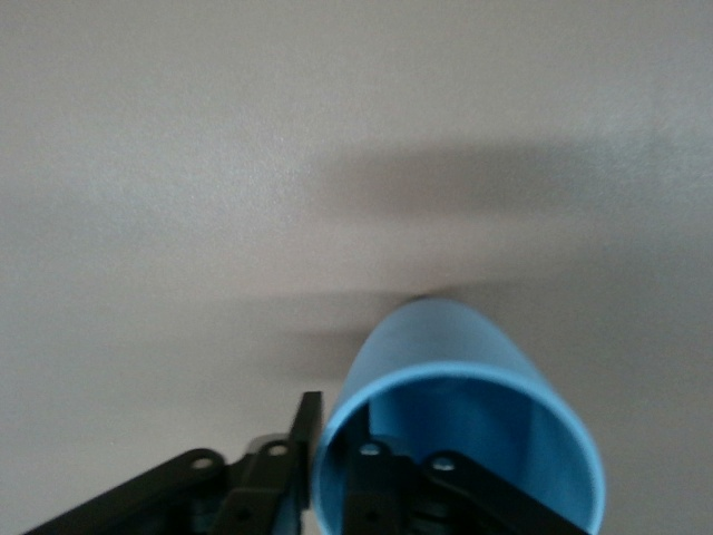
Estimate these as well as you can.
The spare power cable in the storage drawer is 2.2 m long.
> Work out how far the spot at (221,268) is from the blue cup at (446,340). Tell me briefly.
About 5 inches apart.
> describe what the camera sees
A black two-fingered gripper is at a light blue cup, with one finger inside its open end, against a plain greyish surface with soft shadows.
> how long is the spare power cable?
The spare power cable is 2.2 m long.
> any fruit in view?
No, there's no fruit in view.
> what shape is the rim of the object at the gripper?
The rim is round.
